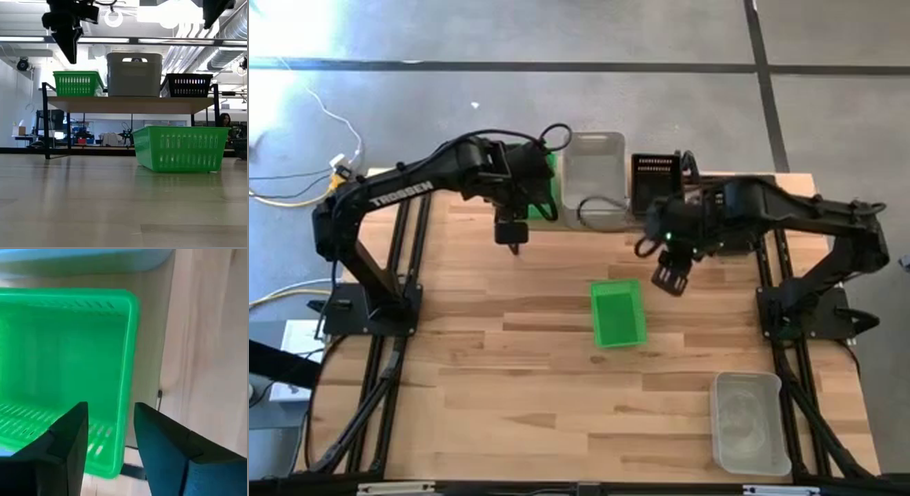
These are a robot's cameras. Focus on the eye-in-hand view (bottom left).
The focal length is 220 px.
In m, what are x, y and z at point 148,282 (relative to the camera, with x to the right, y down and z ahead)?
(0.019, -0.070, 0.176)

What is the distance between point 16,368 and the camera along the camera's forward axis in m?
0.207

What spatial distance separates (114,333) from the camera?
183 mm

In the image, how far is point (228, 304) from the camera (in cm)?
30.3

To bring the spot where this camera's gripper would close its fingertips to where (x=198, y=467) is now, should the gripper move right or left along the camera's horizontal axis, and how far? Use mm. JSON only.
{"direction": "right", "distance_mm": 22}

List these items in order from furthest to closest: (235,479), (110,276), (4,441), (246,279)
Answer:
(246,279) → (110,276) → (4,441) → (235,479)

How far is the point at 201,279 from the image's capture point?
1.000 feet

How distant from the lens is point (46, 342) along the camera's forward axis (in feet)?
0.651

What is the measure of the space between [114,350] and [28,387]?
0.309ft

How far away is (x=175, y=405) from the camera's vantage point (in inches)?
13.21

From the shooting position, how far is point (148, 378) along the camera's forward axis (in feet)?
0.616

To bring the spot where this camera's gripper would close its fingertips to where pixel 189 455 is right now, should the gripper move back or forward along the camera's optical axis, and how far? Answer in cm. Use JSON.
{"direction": "back", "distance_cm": 4.8}

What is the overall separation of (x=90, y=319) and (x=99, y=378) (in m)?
0.051

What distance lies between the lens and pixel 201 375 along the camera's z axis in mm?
322

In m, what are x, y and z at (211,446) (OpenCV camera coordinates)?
(0.025, 0.022, 0.068)

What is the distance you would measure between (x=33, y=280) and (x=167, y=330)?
194mm

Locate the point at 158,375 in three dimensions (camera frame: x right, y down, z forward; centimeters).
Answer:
(2.8, 0.3, 18.7)

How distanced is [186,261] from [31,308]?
0.726 feet

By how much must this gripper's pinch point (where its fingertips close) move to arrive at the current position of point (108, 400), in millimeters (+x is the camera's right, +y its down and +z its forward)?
(-9, 5, 83)

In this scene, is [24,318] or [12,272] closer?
[12,272]

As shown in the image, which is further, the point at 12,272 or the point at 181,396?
the point at 181,396

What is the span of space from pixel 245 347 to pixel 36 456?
31.2 cm

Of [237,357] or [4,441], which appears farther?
[237,357]

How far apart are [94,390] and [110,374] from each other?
0.067 ft

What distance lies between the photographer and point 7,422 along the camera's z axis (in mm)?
184

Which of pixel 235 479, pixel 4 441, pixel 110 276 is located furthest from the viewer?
pixel 110 276

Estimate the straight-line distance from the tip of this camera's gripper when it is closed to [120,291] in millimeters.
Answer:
66
